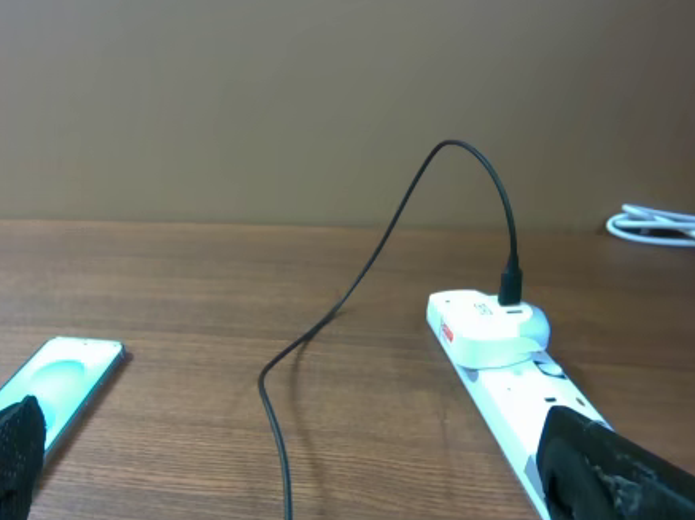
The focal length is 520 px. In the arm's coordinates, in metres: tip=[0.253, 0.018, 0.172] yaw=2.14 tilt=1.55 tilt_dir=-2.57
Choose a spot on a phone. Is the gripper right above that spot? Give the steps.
Phone: at (66, 371)
Where the gripper would land: below the image
Error right in the image ≈ -0.174 m
Error up in the image ≈ 0.233 m
Image right, in the arm's axes = (cos(yaw), sin(yaw)) = (cos(2.14), sin(2.14)) = (-0.539, 0.842)
Image up, in the arm's axes = (-sin(yaw), cos(yaw)) = (-0.842, -0.539)
Move = error right · image right + error up · image up = -0.174 · (-0.539, 0.842) + 0.233 · (-0.842, -0.539) = (-0.102, -0.272) m
Goal = tip + move = (0.253, 0.018) + (-0.102, -0.272) = (0.151, -0.254) m
Distance to move = √((-0.102)² + (-0.272)²) = 0.290 m
Lined up (within 0.02 m)? 0.290 ≥ 0.02, so no
